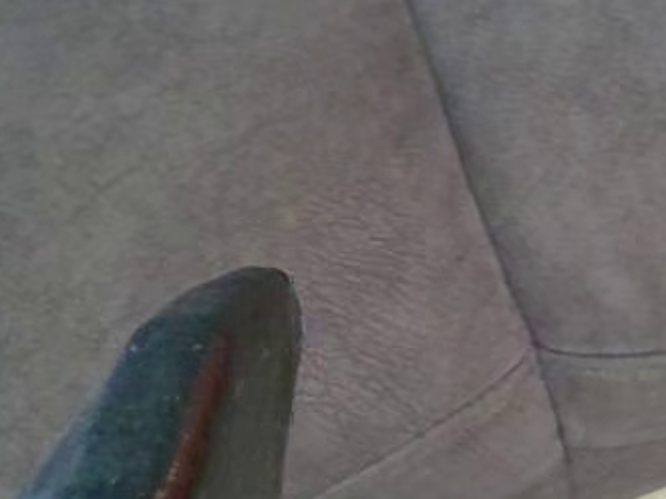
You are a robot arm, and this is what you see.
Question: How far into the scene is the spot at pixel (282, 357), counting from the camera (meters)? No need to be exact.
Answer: 0.09 meters.

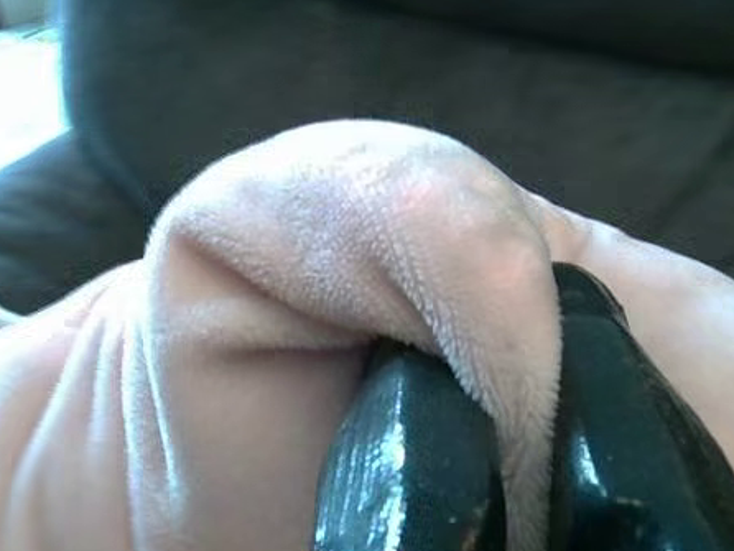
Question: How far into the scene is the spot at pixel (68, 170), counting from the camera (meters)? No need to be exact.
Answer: 0.62 meters.

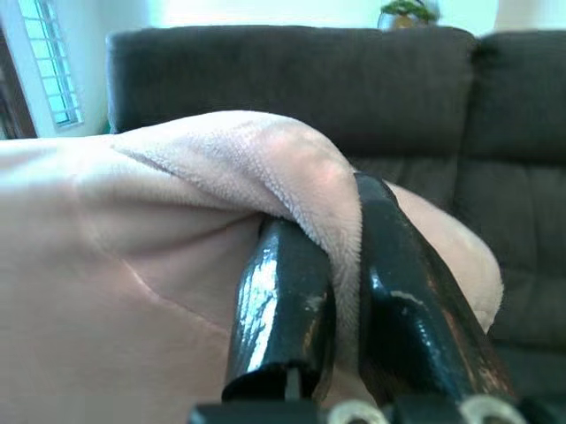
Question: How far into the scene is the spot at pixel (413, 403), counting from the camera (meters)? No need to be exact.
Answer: 0.05 meters.

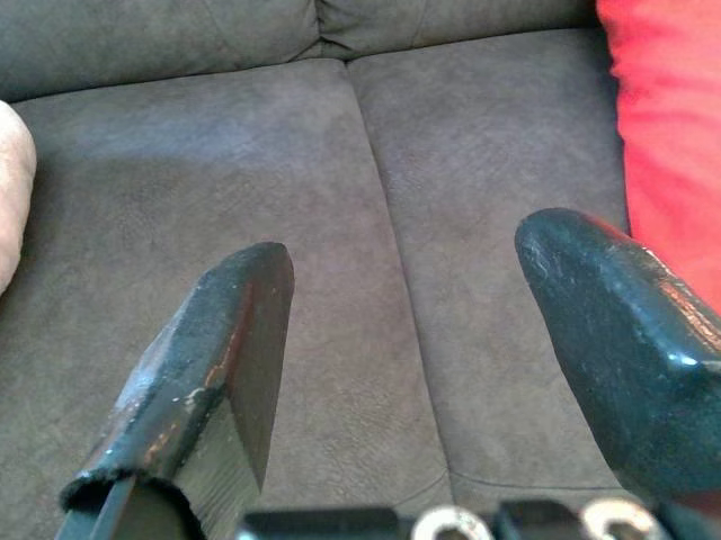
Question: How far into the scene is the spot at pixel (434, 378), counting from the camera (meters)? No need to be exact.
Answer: 0.34 meters.

